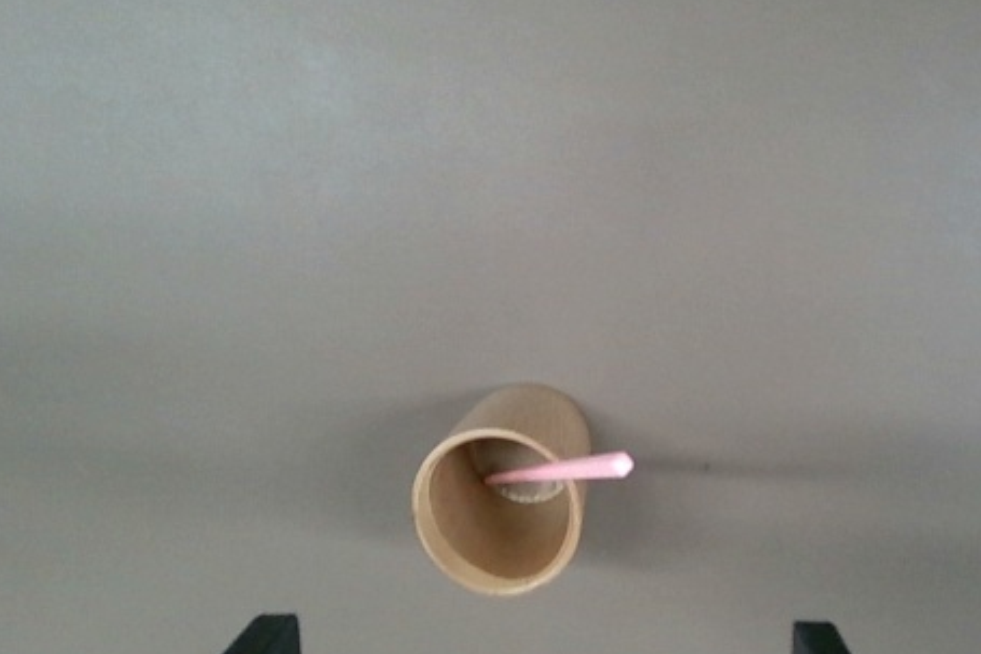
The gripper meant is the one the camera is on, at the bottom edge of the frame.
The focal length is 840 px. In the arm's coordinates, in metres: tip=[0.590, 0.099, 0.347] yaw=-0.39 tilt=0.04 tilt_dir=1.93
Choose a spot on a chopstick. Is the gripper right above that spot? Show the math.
Chopstick: pixel (563, 469)
Going straight down, the gripper lands at: (600, 383)
Error right in the image ≈ -0.012 m
Error up in the image ≈ -0.017 m
Image right, in the arm's axes = (cos(yaw), sin(yaw)) = (cos(-0.39), sin(-0.39)) = (0.925, -0.380)
Image up, in the arm's axes = (-sin(yaw), cos(yaw)) = (0.380, 0.925)
Move = error right × image right + error up × image up = -0.012 × (0.925, -0.380) + (-0.017) × (0.380, 0.925) = (-0.018, -0.011) m
Target = tip + move = (0.590, 0.099) + (-0.018, -0.011) = (0.572, 0.088) m
Distance to move = √((-0.018)² + (-0.011)²) = 0.021 m
Lined up (within 0.02 m)? 0.021 ≥ 0.02, so no
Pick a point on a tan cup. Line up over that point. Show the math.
Tan cup: pixel (499, 519)
Going straight down, the gripper lands at: (600, 383)
Error right in the image ≈ -0.058 m
Error up in the image ≈ -0.071 m
Image right, in the arm's axes = (cos(yaw), sin(yaw)) = (cos(-0.39), sin(-0.39)) = (0.925, -0.380)
Image up, in the arm's axes = (-sin(yaw), cos(yaw)) = (0.380, 0.925)
Move = error right × image right + error up × image up = -0.058 × (0.925, -0.380) + (-0.071) × (0.380, 0.925) = (-0.081, -0.044) m
Target = tip + move = (0.590, 0.099) + (-0.081, -0.044) = (0.509, 0.055) m
Distance to move = √((-0.081)² + (-0.044)²) = 0.092 m
Lined up already (within 0.02 m)? 0.092 ≥ 0.02, so no
